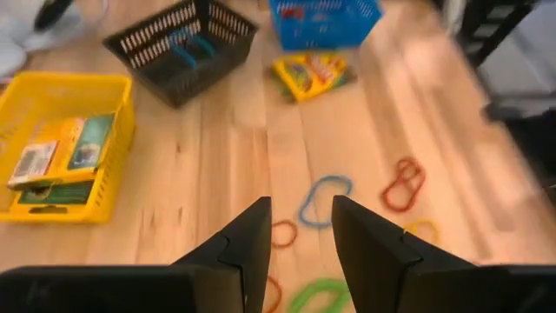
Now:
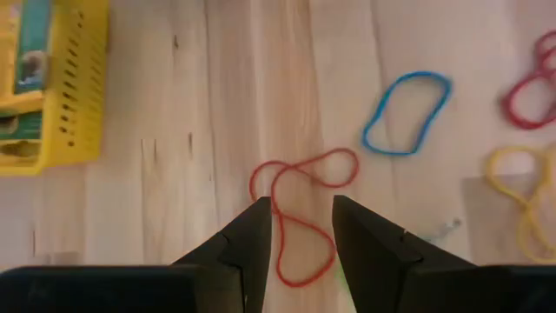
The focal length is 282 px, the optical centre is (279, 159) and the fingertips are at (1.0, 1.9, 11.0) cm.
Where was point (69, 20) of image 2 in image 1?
[118, 129]
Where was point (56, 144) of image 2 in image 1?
[94, 202]
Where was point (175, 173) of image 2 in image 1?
[165, 234]
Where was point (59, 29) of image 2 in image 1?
[114, 132]
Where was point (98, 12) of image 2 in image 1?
[129, 126]
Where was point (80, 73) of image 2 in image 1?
[115, 161]
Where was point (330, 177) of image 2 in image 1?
[278, 240]
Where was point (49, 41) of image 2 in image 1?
[107, 139]
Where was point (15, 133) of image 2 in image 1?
[45, 199]
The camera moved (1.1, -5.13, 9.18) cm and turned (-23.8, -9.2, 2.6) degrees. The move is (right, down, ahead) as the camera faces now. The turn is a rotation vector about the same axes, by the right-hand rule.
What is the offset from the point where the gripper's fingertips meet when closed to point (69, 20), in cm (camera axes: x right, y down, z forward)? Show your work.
Same point in image 1: (118, 129)
Lens distortion: small
Without the rotation = (118, 129) rotated by (23.8, 9.2, -2.6) degrees = (153, 12)
Shift in x = 153 - 69 = 84 px
Pixels from centre = 153 - 279 = -126 px
Depth = (focal length × move right - pixels from centre × move ahead) / shift = (282 × 1.1 - (-126) × 9.18) / 84 = (310.2 - (-1156.68)) / 84 = 1466.88 / 84 = 17.5 cm
Right of the camera ≈ -13.3 cm
Down from the camera ≈ -8.7 cm
Offset = (right, down, depth) - fingertips = (-13.3, -8.7, 17.5) - (1.0, 1.9, 11.0) = (-14.3, -10.6, 6.5) cm
Is that point where the fingertips would close? no
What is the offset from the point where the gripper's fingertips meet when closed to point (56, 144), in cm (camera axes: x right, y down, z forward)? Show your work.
Same point in image 1: (94, 202)
Lens distortion: small
Without the rotation = (94, 202) rotated by (23.8, 9.2, -2.6) degrees = (150, 91)
Shift in x = 150 - 56 = 94 px
Pixels from centre = 150 - 279 = -129 px
Depth = (focal length × move right - pixels from centre × move ahead) / shift = (282 × 1.1 - (-129) × 9.18) / 94 = (310.2 - (-1184.22)) / 94 = 1494.42 / 94 = 15.9 cm
Right of the camera ≈ -12.8 cm
Down from the camera ≈ -0.8 cm
Offset = (right, down, depth) - fingertips = (-12.8, -0.8, 15.9) - (1.0, 1.9, 11.0) = (-13.8, -2.7, 4.9) cm
Is that point where the fingertips would close? no
